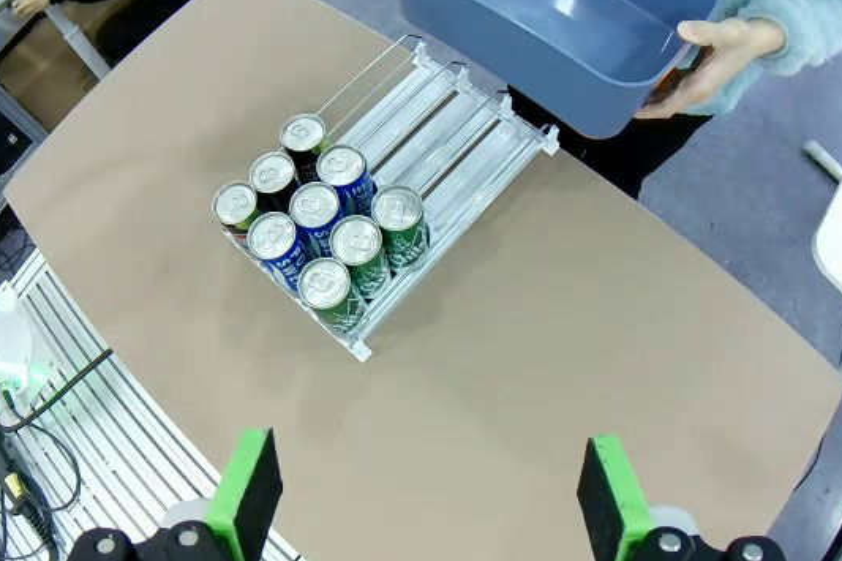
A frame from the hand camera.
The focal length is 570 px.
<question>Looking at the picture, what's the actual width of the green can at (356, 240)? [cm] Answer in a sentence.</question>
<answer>I'd say 4.2 cm.</answer>
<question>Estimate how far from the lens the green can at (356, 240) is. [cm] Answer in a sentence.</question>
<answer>The camera is 55.2 cm from the green can at (356, 240).</answer>
